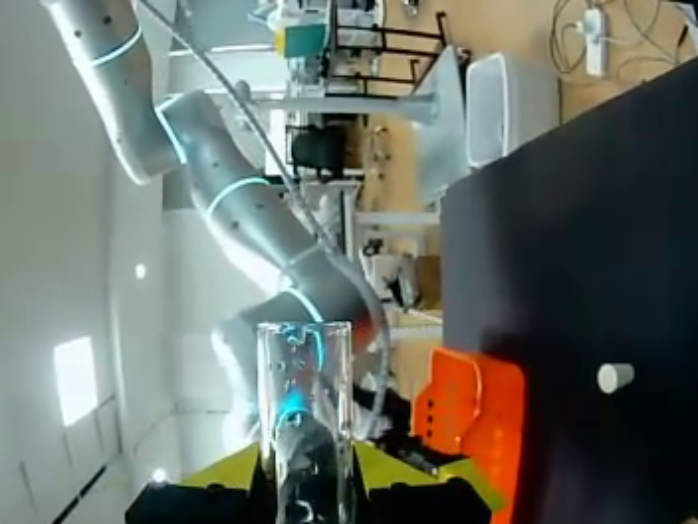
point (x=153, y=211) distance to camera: 4.7 m
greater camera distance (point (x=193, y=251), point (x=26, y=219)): point (x=193, y=251)
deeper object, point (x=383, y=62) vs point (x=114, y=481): point (x=383, y=62)
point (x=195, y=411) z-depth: 5.0 m
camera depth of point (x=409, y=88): 3.1 m
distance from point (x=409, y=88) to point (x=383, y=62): 0.8 m
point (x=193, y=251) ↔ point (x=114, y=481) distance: 3.0 m
